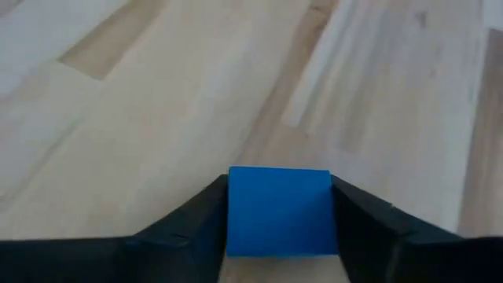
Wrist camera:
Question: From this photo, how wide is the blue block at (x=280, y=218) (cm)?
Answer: About 3.8 cm.

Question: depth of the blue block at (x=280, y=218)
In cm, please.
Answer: About 8.9 cm.

